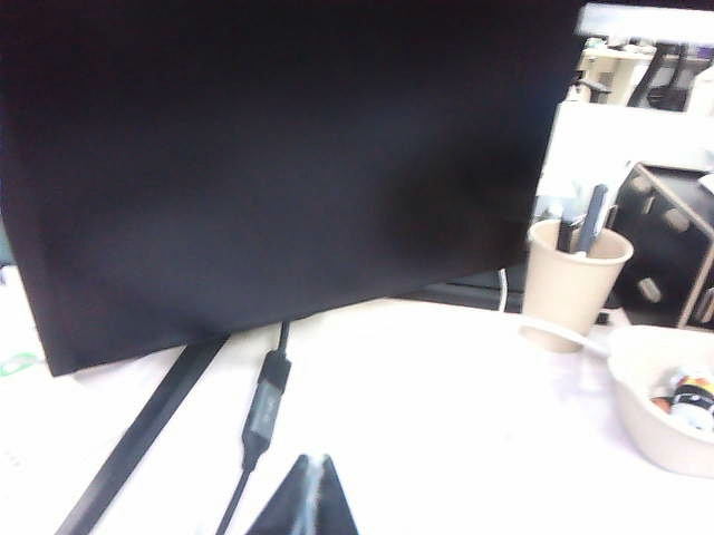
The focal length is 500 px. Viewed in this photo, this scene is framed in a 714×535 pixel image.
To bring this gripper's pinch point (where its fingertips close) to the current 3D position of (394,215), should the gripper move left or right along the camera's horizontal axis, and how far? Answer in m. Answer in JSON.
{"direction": "right", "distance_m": 0.029}

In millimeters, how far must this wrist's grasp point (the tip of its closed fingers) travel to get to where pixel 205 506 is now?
219

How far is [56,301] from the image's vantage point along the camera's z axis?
0.278 meters

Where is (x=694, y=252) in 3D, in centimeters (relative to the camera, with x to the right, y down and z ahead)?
(24.4, -1.2, 37.8)

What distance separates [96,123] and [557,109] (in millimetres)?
304

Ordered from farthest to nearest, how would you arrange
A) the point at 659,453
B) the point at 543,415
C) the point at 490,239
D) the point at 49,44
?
the point at 490,239, the point at 543,415, the point at 659,453, the point at 49,44

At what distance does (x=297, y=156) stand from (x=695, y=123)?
1.529 feet

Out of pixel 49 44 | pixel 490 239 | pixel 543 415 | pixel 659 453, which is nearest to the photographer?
pixel 49 44

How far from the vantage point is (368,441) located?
326mm

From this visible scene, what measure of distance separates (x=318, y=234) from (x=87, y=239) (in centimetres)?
13.4

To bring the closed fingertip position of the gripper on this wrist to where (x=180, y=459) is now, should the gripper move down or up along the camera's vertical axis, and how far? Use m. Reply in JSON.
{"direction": "down", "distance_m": 0.076}

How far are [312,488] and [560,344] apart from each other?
370 mm

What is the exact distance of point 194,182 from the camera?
0.916 feet

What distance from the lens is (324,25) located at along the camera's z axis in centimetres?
26.8

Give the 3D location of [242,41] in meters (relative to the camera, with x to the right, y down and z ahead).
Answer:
(-0.062, -0.113, 0.254)

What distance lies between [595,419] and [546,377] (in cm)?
4.8

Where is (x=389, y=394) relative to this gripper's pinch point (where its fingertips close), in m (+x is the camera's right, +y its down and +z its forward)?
(0.026, 0.053, 0.271)

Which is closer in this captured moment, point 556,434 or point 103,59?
point 103,59

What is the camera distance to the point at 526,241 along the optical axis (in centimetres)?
43.7

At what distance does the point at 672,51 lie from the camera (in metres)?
2.259

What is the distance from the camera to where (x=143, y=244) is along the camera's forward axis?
28.4 centimetres

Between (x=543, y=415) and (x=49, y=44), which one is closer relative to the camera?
(x=49, y=44)

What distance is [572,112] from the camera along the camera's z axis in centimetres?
55.3

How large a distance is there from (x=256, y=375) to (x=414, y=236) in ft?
0.510

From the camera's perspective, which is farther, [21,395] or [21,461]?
[21,395]

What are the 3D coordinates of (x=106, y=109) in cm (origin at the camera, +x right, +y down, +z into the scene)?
(-12.3, -7.6, 24.1)

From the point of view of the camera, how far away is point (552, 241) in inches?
16.98
